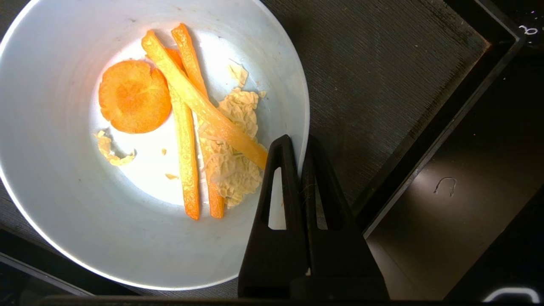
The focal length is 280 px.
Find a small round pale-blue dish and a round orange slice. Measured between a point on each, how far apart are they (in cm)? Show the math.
Small round pale-blue dish: pixel (76, 203), depth ≈ 13.1 cm
Round orange slice: pixel (133, 97), depth ≈ 14.3 cm
Gap in the image plane ≈ 5.7 cm
Depth gap = 14.3 − 13.1 = 1.2 cm
Straight-line distance = √(gap in the image plane² + depth gap²) = √(5.7² + 1.2²) = 5.8 cm
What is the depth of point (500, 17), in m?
0.143
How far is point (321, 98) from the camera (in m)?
0.148
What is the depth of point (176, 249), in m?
0.140
